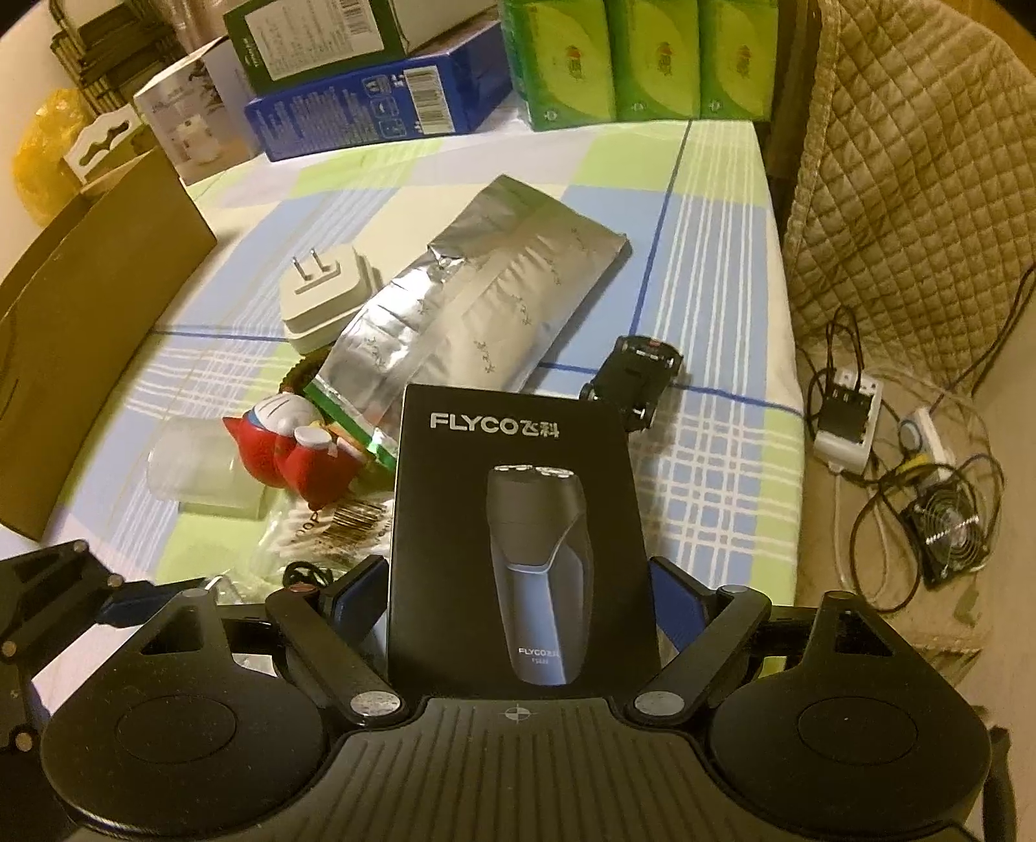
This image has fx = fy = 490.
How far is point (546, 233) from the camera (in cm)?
23.4
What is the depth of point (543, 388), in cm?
23.2
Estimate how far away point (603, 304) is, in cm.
25.3
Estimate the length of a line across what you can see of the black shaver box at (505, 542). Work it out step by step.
True size ≈ 6.6 cm
Edge pixels: (392, 544), (642, 541)
Apparent size = √((642 − 392)² + (544 − 541)²) = 250 px
